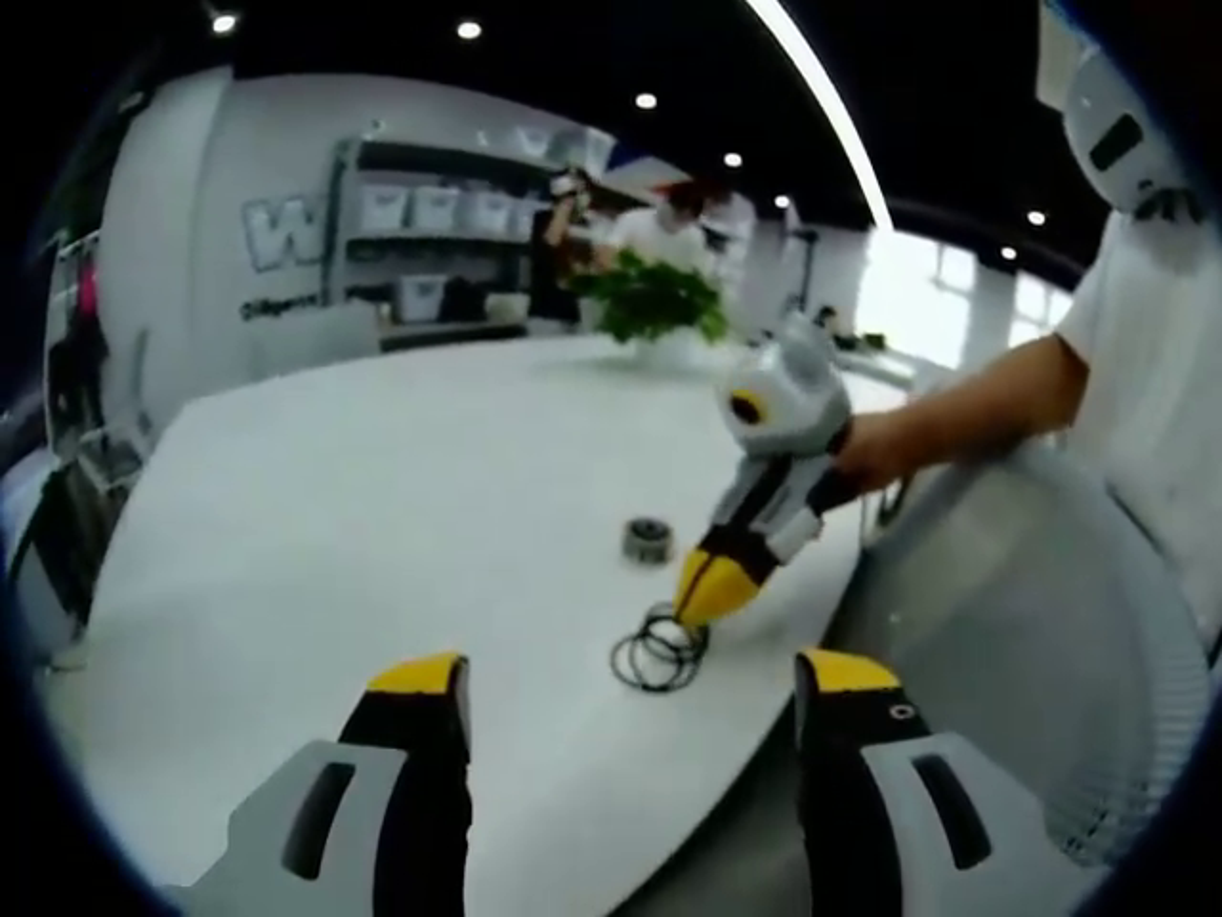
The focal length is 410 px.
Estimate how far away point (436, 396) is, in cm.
66.5
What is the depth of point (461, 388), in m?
0.719
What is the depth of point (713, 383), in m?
0.981
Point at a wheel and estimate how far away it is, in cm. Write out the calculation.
Position in the image: (648, 541)
Edges: (622, 537), (673, 545)
Span in pixels = sqrt((673 - 622)^2 + (545 - 537)^2) = 52 px
True span: about 4.1 cm
Distance = focal length * true span / span in pixels = 410 * 4.1 / 52 = 32.3 cm
